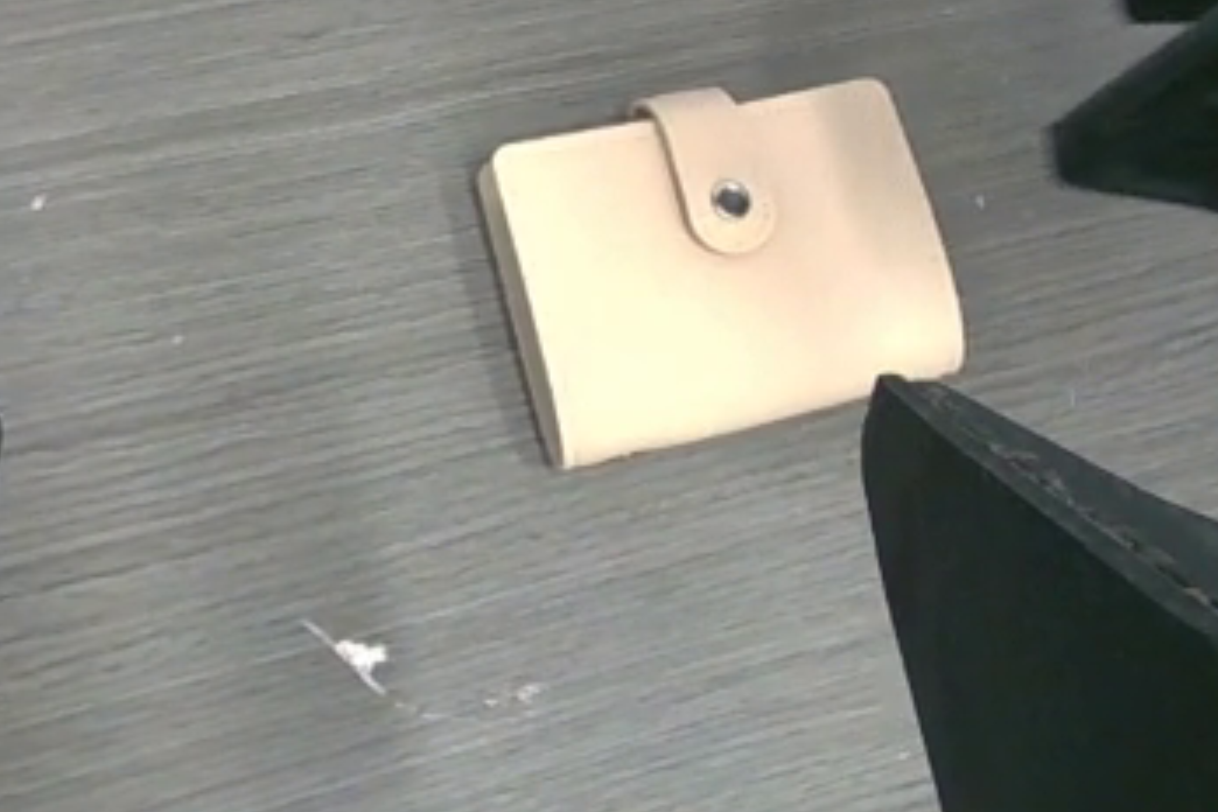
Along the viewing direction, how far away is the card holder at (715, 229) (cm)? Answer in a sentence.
In camera coordinates, the card holder at (715, 229) has a depth of 35.3 cm.
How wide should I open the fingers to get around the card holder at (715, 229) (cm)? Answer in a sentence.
The card holder at (715, 229) is roughly 10.8 cm across.
